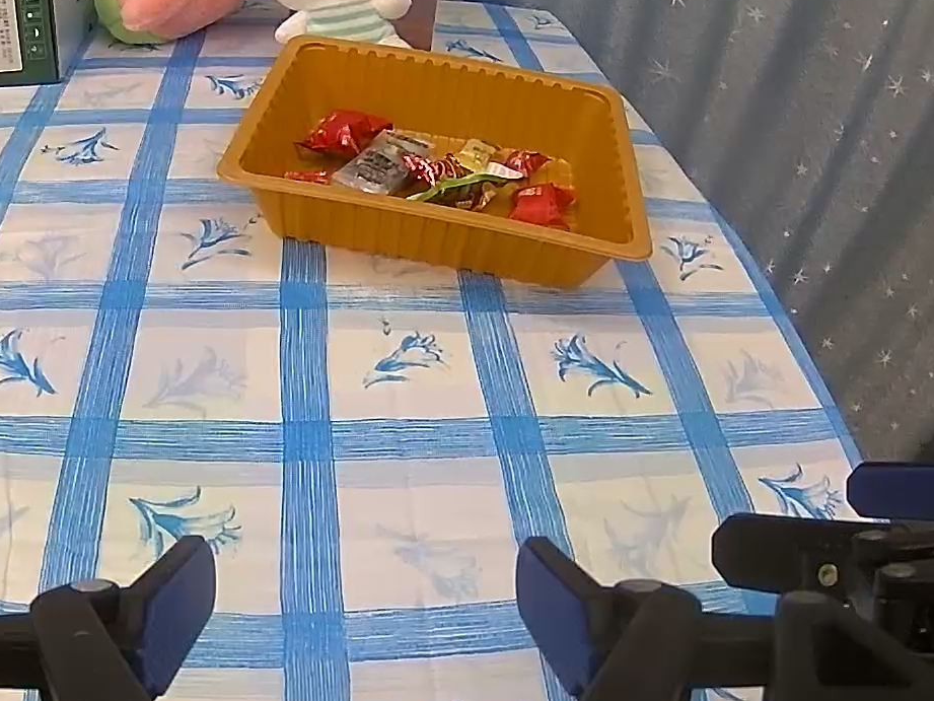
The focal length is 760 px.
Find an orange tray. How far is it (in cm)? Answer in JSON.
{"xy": [444, 97], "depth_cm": 58.5}
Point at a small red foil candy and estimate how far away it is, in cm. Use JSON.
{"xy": [343, 134], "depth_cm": 54.7}
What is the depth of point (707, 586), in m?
0.356
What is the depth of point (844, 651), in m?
0.074
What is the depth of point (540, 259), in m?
0.475
